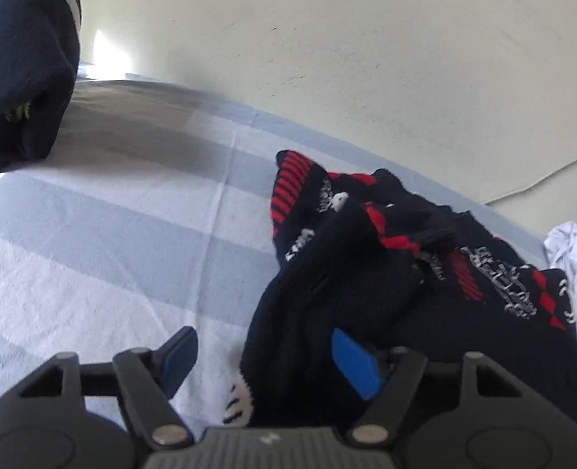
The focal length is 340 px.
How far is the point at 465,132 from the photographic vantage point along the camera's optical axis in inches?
15.69

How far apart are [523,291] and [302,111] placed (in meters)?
0.33

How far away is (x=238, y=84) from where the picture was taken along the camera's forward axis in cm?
39.0

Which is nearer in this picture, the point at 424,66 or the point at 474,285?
the point at 474,285

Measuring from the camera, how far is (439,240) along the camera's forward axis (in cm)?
24.9

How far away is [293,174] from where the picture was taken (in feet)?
0.87

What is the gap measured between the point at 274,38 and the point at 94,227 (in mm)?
289

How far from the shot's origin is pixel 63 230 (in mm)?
189

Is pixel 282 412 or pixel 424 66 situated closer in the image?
pixel 282 412

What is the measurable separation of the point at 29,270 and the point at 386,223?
9.96 inches

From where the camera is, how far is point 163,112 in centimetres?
32.7

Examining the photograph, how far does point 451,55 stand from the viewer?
0.33m

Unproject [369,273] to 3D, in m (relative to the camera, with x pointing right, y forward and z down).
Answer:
(0.048, 0.196, 0.023)

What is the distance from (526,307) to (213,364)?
30.0 cm

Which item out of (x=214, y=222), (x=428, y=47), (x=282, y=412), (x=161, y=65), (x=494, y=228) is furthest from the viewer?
(x=494, y=228)

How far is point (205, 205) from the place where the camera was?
0.820 ft

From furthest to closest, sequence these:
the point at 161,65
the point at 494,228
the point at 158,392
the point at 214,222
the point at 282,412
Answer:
the point at 494,228
the point at 161,65
the point at 214,222
the point at 282,412
the point at 158,392

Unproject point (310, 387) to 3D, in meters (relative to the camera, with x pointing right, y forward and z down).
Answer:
(0.011, 0.152, 0.074)

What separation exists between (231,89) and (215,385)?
351 millimetres

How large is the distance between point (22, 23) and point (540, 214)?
28.17 inches

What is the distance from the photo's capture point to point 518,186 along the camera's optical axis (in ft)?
1.44

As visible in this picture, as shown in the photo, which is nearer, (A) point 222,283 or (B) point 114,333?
(B) point 114,333

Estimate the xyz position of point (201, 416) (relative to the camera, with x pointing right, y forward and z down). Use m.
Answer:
(-0.043, 0.148, 0.091)
